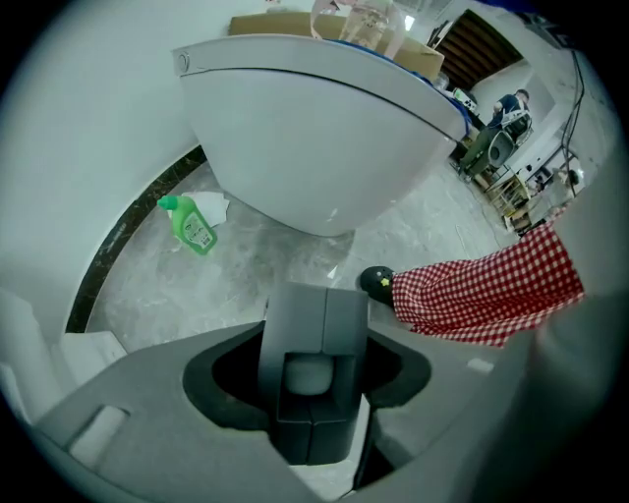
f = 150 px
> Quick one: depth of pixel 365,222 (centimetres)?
43.9 centimetres from the camera.
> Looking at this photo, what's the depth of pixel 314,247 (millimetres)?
511 millimetres from the camera.
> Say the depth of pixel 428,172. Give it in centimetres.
Estimated at 24.1 centimetres.
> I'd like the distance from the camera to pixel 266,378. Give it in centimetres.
6.5 centimetres.
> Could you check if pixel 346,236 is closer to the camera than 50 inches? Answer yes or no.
yes
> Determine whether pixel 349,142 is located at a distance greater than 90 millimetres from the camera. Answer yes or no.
yes
